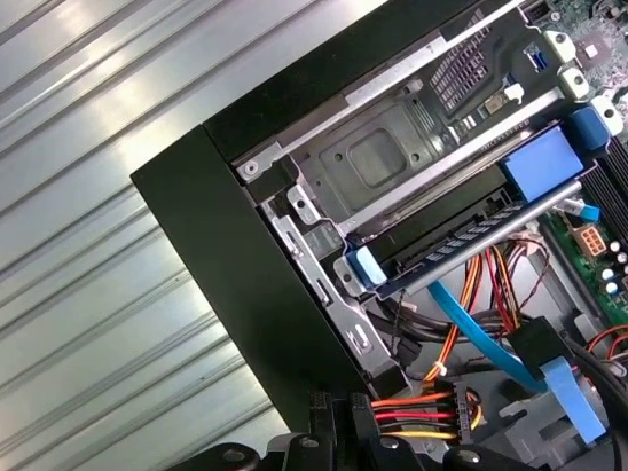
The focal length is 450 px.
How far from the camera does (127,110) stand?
0.355 metres

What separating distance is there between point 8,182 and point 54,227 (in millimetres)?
53

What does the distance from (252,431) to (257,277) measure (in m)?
0.227

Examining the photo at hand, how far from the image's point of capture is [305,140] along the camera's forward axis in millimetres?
179

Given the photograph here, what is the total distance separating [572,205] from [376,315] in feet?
0.447

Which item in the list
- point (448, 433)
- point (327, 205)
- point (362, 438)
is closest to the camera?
point (362, 438)

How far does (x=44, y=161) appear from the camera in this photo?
35.9cm

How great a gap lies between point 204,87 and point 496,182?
24.7 centimetres

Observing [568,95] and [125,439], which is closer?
[568,95]

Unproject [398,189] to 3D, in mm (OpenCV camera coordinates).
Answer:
(35, -19, 191)

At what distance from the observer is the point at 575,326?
13.05 inches

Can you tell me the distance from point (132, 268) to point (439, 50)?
0.930 ft

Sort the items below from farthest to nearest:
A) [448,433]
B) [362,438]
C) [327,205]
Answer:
1. [327,205]
2. [448,433]
3. [362,438]

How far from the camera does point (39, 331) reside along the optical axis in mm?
363

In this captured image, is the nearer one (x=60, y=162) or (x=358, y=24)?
(x=358, y=24)

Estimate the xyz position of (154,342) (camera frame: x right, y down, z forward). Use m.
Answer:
(-0.127, 0.085, 0.359)

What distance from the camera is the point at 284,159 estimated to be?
180 millimetres

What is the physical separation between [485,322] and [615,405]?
3.12 inches

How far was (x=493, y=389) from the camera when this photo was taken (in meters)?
0.340

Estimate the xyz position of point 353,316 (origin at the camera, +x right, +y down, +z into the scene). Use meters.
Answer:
(0.016, 0.032, 0.179)

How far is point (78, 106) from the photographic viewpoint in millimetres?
356

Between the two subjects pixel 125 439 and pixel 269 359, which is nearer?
pixel 269 359

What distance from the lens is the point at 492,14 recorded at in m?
0.175
